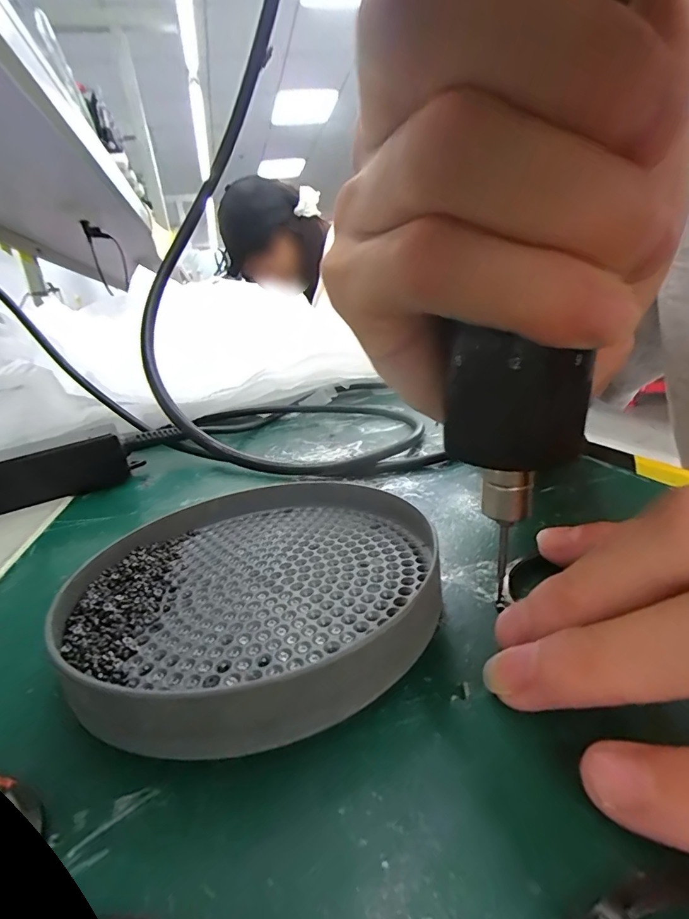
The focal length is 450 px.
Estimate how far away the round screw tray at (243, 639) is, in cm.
14.4
